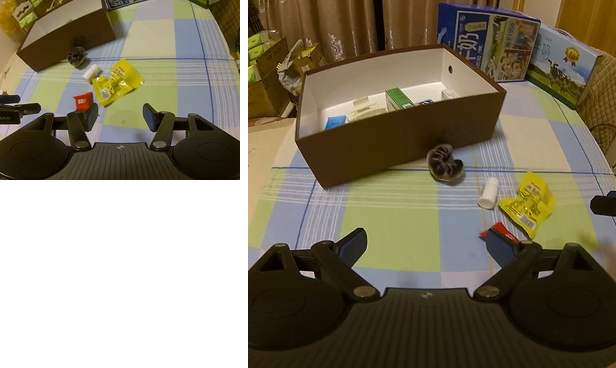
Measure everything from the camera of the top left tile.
What's the end-to-end length of the small white bottle near (92, 73)?
0.049m
I need the width of the small white bottle near (92, 73).
0.031m
Which one is less deep in the scene, the small white bottle near (92, 73) or the red packet near (83, 100)?
The red packet
Which is farther out, the brown box near (63, 36) or the yellow pouch near (117, 83)?
The brown box
